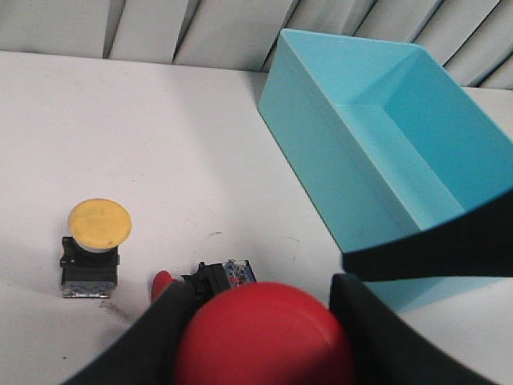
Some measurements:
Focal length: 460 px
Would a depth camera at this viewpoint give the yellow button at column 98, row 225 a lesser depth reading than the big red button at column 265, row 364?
no

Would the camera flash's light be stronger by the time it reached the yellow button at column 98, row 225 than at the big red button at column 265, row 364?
no

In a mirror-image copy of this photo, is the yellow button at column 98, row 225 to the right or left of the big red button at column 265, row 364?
right

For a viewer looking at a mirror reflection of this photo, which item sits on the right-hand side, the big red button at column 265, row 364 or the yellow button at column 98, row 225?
the yellow button

